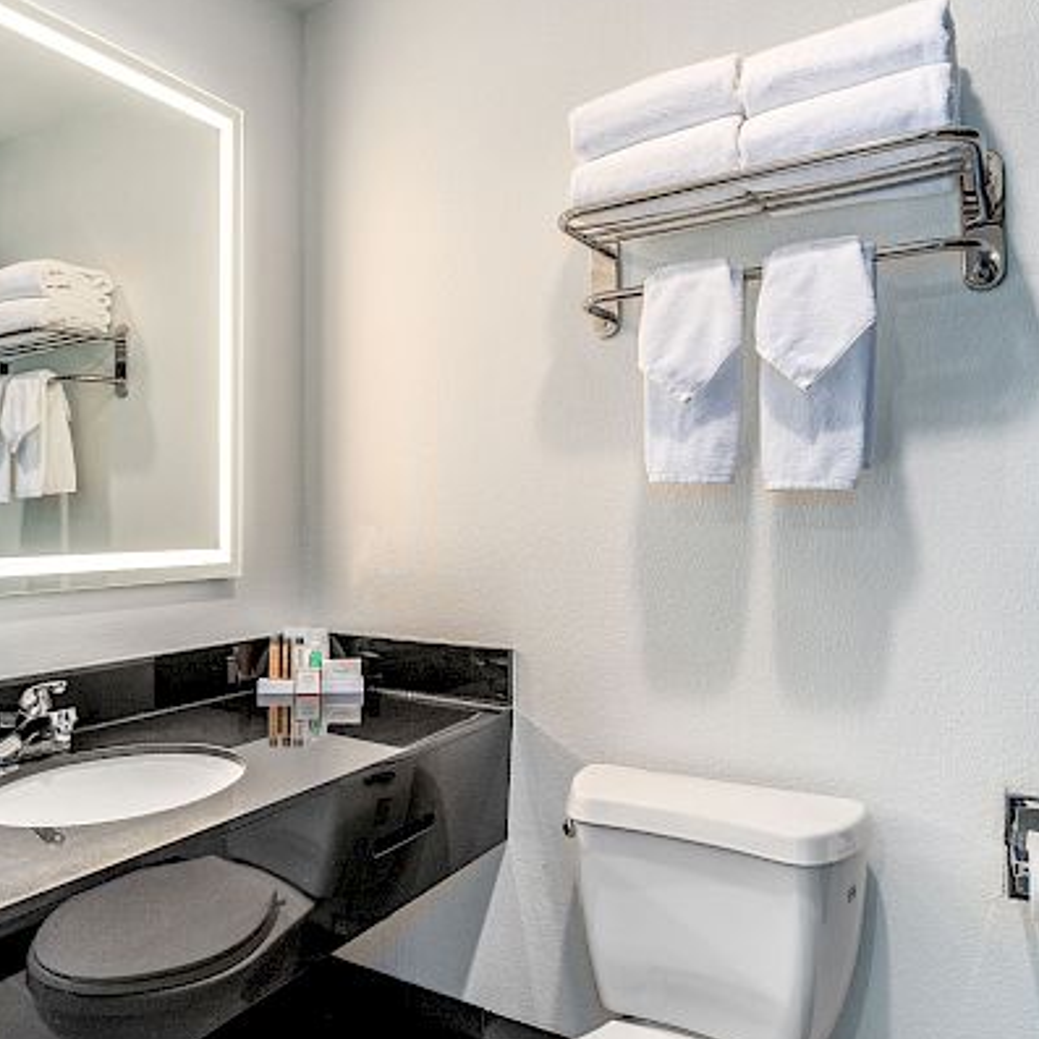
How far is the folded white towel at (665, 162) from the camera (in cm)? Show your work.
Opposite edges: (569, 193), (738, 141)
Real size: about 27.1 cm
Apparent size = sqrt((738 - 569)^2 + (193 - 141)^2) = 177 px
Focal length: about 930 px
Distance = focal length * real size / apparent size = 930 * 27.1 / 177 = 142.4 cm
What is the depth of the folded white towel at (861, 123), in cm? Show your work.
Opposite edges: (737, 143), (958, 91)
Real size: about 30.8 cm
Apparent size = sqrt((958 - 737)^2 + (143 - 91)^2) = 227 px
Distance = focal length * real size / apparent size = 930 * 30.8 / 227 = 126.2 cm
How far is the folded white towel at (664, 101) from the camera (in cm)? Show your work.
Opposite edges: (568, 133), (738, 81)
Real size: about 27.4 cm
Apparent size = sqrt((738 - 568)^2 + (133 - 81)^2) = 178 px
Distance = focal length * real size / apparent size = 930 * 27.4 / 178 = 143.2 cm
